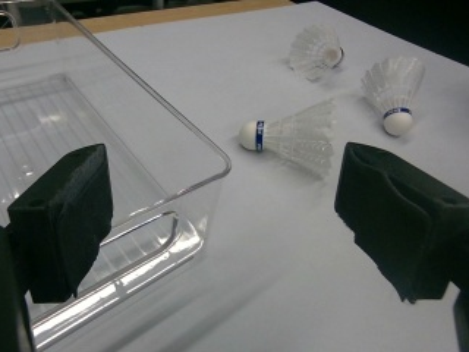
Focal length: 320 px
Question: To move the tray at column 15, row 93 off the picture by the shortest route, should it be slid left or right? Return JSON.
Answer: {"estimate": "left"}

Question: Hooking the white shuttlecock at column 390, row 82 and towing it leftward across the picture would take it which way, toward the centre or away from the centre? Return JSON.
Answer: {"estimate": "toward the centre"}

